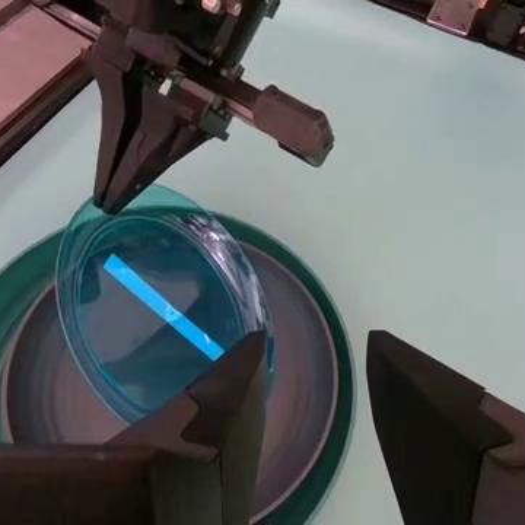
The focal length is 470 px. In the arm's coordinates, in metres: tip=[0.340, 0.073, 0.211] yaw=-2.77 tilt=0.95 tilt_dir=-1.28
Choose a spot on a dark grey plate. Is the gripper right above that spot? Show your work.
Dark grey plate: at (63, 409)
Going straight down, the gripper lands at: (247, 496)
Offset right in the picture ≈ -0.108 m
Offset up in the picture ≈ 0.037 m
Picture right, in the arm's axes = (cos(yaw), sin(yaw)) = (cos(-2.77), sin(-2.77)) = (-0.932, -0.363)
Picture up, in the arm's axes = (-sin(yaw), cos(yaw)) = (0.363, -0.932)
Move = offset right × picture right + offset up × picture up = -0.108 × (-0.932, -0.363) + 0.037 × (0.363, -0.932) = (0.114, 0.005) m
Target = tip + move = (0.340, 0.073) + (0.114, 0.005) = (0.454, 0.078) m
Distance to move = √(0.114² + 0.005²) = 0.114 m
Lined up (within 0.02 m)? 0.114 ≥ 0.02, so no
